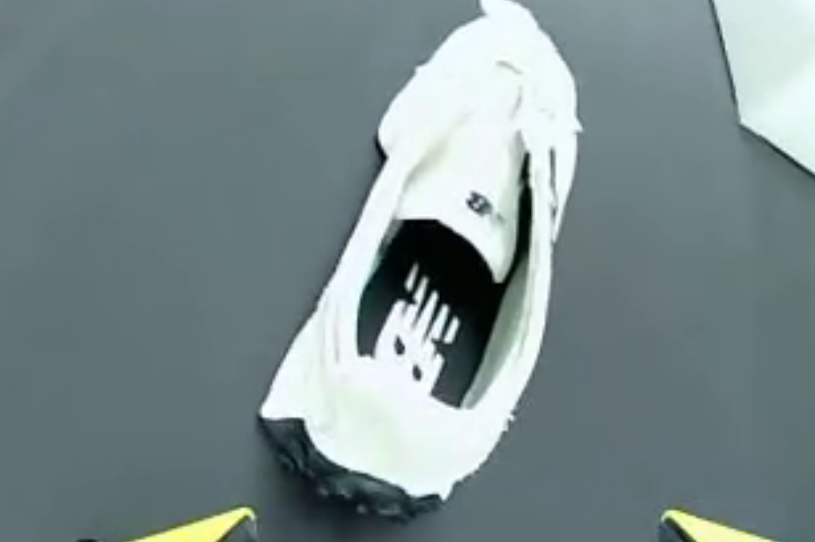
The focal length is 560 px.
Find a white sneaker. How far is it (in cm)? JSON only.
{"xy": [493, 157], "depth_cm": 22.2}
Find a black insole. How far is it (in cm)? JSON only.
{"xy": [429, 265], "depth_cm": 24.6}
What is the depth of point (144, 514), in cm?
20.3
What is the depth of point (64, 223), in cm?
22.7
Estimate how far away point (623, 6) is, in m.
0.457
